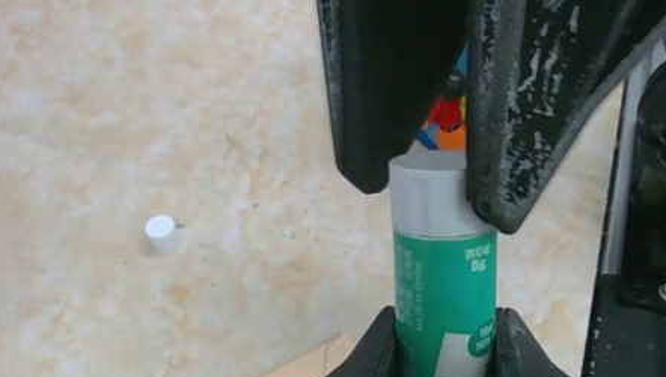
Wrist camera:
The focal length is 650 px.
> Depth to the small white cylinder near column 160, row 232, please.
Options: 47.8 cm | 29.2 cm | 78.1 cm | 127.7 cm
47.8 cm
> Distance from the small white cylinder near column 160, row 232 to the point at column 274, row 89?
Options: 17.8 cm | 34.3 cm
17.8 cm
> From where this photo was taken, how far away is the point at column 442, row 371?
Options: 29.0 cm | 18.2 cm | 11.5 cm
11.5 cm
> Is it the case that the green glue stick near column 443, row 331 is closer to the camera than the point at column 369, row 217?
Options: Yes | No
Yes
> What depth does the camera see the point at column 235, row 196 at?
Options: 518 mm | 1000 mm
518 mm
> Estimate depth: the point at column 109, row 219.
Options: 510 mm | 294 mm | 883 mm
510 mm
